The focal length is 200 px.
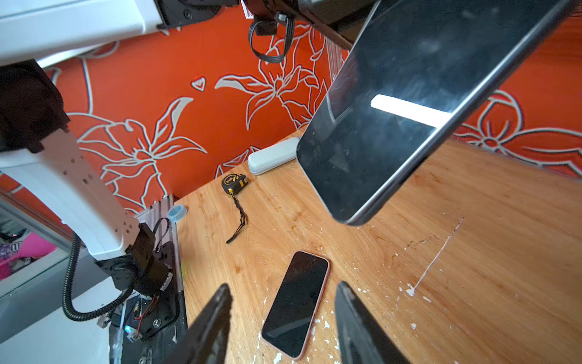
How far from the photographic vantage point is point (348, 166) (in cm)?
14.6

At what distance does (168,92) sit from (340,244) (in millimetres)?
595

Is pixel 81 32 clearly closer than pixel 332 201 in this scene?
No

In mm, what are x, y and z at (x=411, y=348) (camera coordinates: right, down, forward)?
(168, 211, 269)

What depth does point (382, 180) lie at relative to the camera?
122 millimetres

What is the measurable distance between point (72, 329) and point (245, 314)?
0.398 metres

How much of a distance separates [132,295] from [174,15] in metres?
0.505

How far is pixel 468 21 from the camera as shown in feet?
0.316

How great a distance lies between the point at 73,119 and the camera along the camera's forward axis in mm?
515

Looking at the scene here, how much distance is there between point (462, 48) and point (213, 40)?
643mm

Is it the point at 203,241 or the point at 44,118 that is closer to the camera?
the point at 44,118

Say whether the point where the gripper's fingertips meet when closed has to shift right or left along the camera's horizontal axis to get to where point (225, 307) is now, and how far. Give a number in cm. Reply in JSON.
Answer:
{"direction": "left", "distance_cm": 2.5}

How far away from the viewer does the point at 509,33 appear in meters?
0.083

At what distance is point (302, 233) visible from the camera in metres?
0.446

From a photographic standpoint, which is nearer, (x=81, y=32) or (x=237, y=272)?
(x=81, y=32)

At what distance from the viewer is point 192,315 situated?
0.385 m

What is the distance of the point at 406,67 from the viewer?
11.9 cm

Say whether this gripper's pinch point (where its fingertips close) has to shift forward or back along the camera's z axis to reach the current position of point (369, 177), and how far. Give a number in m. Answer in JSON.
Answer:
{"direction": "forward", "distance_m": 0.034}

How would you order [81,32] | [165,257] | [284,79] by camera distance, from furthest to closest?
[284,79] > [165,257] > [81,32]

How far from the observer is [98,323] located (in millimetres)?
420

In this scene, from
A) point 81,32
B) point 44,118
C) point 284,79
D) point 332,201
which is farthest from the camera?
point 284,79

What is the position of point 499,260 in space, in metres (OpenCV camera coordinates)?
(0.329, 0.118, 0.311)

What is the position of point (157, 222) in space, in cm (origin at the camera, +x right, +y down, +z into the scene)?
(-38.2, 12.4, 61.0)

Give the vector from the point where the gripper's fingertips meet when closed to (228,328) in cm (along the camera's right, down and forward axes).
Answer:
(-2.6, 1.2, -0.4)

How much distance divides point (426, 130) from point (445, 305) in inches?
12.19

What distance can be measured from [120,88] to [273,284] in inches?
23.37

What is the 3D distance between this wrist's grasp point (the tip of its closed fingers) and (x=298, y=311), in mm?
281
